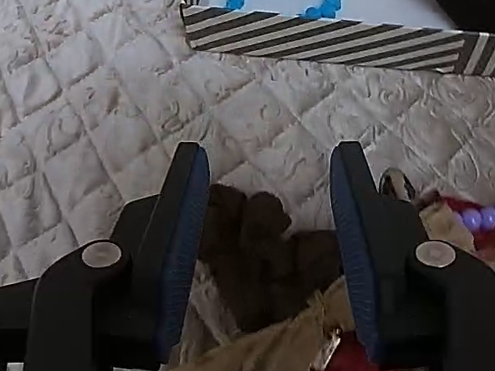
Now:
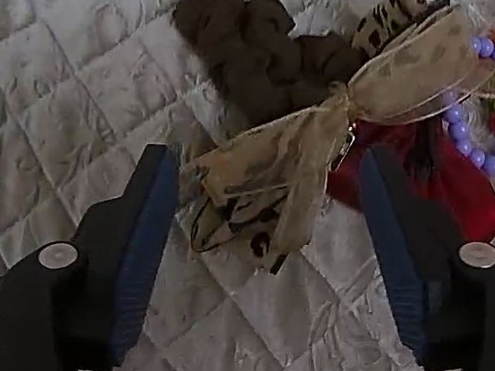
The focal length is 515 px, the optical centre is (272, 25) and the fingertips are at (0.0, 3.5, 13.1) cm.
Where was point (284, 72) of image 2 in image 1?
[275, 276]
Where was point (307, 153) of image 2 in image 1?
[276, 369]
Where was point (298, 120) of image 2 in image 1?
[273, 334]
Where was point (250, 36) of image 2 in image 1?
[240, 244]
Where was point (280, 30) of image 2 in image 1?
[272, 233]
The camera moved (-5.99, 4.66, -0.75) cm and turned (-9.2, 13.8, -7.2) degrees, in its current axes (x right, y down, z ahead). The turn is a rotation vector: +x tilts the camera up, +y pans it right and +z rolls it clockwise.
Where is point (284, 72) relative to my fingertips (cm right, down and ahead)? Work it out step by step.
Match in image 1: (275, 276)
Lens distortion: significant, but it mostly cancels in the depth
With the camera's turn undone = (275, 276) rotated by (9.2, -13.8, 7.2) degrees = (127, 178)
Shift in x = 127 − 284 = -157 px
Pixels from centre = 127 − 272 = -145 px
Depth = (focal length × move right − pixels from centre × move ahead) / shift = (515 × (-5.99) − (-145) × (-0.75)) / (-157) = (-3084.85 − 108.75) / (-157) = -3193.6 / (-157) = 20.3 cm
Right of the camera = (x − centre x) × depth / focal length = (284 − 272) × 20.3 / 515 = 0.5 cm
Down from the camera = (y − centre y) × depth / focal length = (72 − 25) × 20.3 / 515 = 1.9 cm
From the fingertips = (right, down, depth) − fingertips = (0.5, 1.9, 20.3) − (0.0, 3.5, 13.1) = (0.5, -1.6, 7.2) cm
Would closing now pinch that exact spot? no
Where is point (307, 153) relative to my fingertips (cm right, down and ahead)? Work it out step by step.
Match in image 1: (276, 369)
Lens distortion: significant, but it mostly cancels in the depth
With the camera's turn undone = (276, 369) rotated by (9.2, -13.8, 7.2) degrees = (118, 260)
Shift in x = 118 − 307 = -189 px
Pixels from centre = 118 − 272 = -154 px
Depth = (focal length × move right − pixels from centre × move ahead) / shift = (515 × (-5.99) − (-154) × (-0.75)) / (-189) = (-3084.85 − 115.5) / (-189) = -3200.35 / (-189) = 16.9 cm
Right of the camera = (x − centre x) × depth / focal length = (307 − 272) × 16.9 / 515 = 1.1 cm
Down from the camera = (y − centre y) × depth / focal length = (153 − 25) × 16.9 / 515 = 4.2 cm
From the fingertips = (right, down, depth) − fingertips = (1.1, 4.2, 16.9) − (0.0, 3.5, 13.1) = (1.1, 0.7, 3.8) cm
Would closing now pinch that exact spot? no
